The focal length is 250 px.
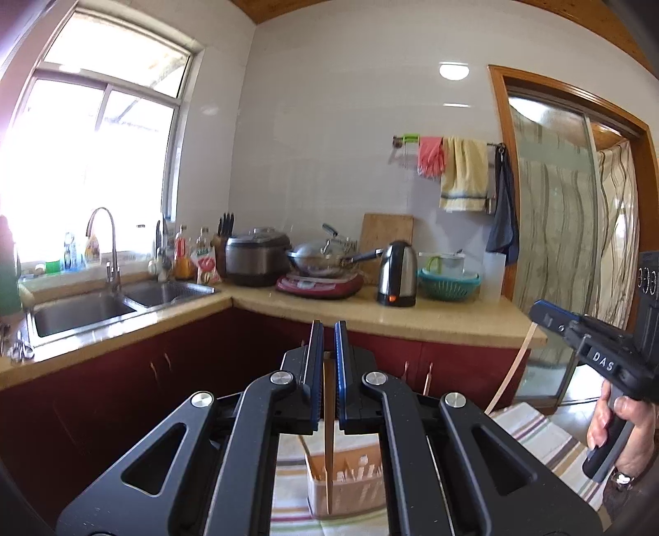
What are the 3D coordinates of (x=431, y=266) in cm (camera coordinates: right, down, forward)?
(42.9, 0.0, 100.5)

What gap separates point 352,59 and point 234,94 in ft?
2.927

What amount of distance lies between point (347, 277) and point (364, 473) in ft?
2.584

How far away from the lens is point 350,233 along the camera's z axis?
1.335 m

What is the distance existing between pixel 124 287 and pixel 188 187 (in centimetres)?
70.5

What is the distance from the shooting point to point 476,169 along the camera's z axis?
0.966 metres

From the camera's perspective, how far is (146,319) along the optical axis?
1.979ft

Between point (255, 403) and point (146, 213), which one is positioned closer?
point (255, 403)

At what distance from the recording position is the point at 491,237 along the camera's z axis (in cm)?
98.1

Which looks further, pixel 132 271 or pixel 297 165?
pixel 297 165

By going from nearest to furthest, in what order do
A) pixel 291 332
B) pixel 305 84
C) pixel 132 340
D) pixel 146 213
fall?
pixel 132 340, pixel 291 332, pixel 146 213, pixel 305 84

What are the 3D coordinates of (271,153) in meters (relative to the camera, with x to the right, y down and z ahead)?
(-0.366, -0.712, 1.468)

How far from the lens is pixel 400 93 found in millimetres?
1124

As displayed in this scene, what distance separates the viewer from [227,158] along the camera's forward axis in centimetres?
155.4

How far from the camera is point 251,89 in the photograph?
1.482 meters

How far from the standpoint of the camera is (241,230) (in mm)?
1610

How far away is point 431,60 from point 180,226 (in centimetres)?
172.4
